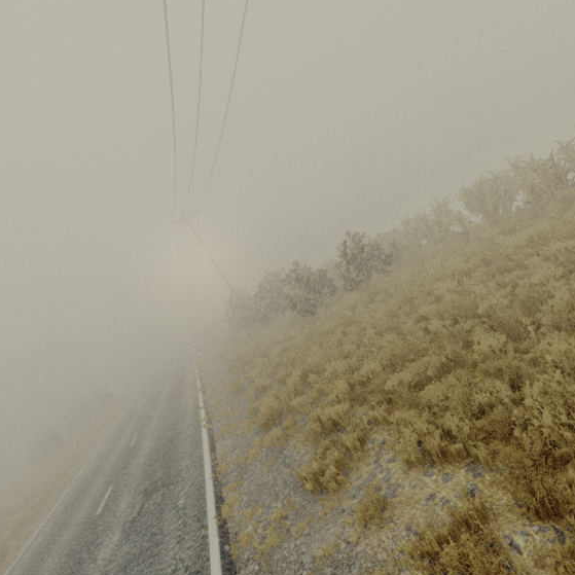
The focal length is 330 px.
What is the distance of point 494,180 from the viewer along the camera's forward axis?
12963mm

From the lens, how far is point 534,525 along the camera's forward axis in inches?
123

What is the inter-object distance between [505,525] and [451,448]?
42.1 inches

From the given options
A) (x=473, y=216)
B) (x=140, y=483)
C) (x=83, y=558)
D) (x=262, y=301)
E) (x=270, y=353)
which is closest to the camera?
(x=83, y=558)

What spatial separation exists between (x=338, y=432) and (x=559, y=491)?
4.05m

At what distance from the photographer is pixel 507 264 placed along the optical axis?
8269 millimetres

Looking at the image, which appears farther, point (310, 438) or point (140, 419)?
point (140, 419)

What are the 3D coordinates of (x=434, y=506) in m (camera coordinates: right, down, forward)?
(1.79, 2.66, 3.94)

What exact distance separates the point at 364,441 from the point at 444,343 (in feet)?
7.89

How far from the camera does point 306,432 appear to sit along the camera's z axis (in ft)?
21.9

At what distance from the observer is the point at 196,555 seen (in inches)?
223

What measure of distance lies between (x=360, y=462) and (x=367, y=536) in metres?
1.32

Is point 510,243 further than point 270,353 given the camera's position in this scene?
No

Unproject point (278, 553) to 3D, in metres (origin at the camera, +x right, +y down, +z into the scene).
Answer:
(-0.12, 3.87, 4.84)

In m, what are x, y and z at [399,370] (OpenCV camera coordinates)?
(2.48, 1.83, 7.14)

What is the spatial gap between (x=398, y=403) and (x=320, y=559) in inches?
121

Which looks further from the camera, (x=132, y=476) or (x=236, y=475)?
(x=132, y=476)

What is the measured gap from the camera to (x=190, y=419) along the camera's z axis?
13.8m

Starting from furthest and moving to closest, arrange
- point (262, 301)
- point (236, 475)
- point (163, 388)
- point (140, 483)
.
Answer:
point (163, 388)
point (262, 301)
point (140, 483)
point (236, 475)

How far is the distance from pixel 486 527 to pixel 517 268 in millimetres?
6477

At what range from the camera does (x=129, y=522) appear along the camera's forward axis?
8384mm

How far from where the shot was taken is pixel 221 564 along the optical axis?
5179 mm
